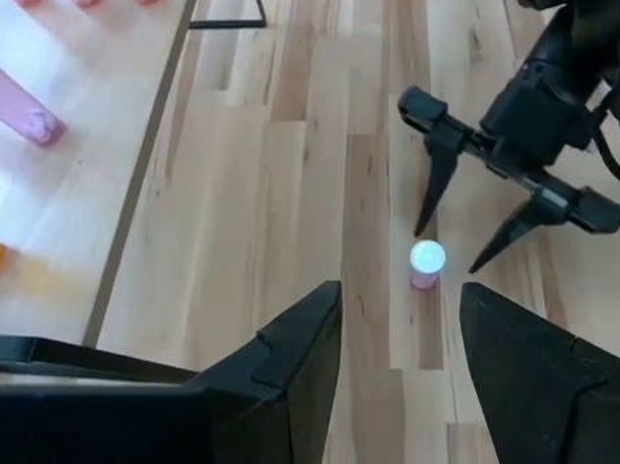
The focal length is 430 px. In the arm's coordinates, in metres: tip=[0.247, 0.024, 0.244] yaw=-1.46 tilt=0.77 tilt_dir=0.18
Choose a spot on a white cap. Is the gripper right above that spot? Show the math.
White cap: pixel (427, 257)
Spot straight below the gripper: (407, 384)
Gap right in the picture ~ 0.018 m
Gap up in the picture ~ 0.086 m
Picture right, in the arm's axes = (cos(yaw), sin(yaw)) = (cos(-1.46), sin(-1.46)) = (0.111, -0.994)
Picture up, in the arm's axes = (-sin(yaw), cos(yaw)) = (0.994, 0.111)
Move = gap right * picture right + gap up * picture up = 0.018 * (0.111, -0.994) + 0.086 * (0.994, 0.111) = (0.087, -0.008) m
Goal = tip + move = (0.247, 0.024) + (0.087, -0.008) = (0.334, 0.016) m
Length of the move = sqrt(0.087**2 + (-0.008)**2) = 0.087 m
Lined up (within 0.02 m)? 0.087 >= 0.02, so no
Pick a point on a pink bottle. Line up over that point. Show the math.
Pink bottle: pixel (40, 132)
Spot straight below the gripper: (407, 384)
Gap right in the picture ~ -0.333 m
Gap up in the picture ~ 0.217 m
Picture right, in the arm's axes = (cos(yaw), sin(yaw)) = (cos(-1.46), sin(-1.46)) = (0.111, -0.994)
Picture up, in the arm's axes = (-sin(yaw), cos(yaw)) = (0.994, 0.111)
Move = gap right * picture right + gap up * picture up = -0.333 * (0.111, -0.994) + 0.217 * (0.994, 0.111) = (0.179, 0.355) m
Goal = tip + move = (0.247, 0.024) + (0.179, 0.355) = (0.426, 0.379) m
Length of the move = sqrt(0.179**2 + 0.355**2) = 0.398 m
Lined up to begin with (within 0.02 m)? 0.398 >= 0.02, so no
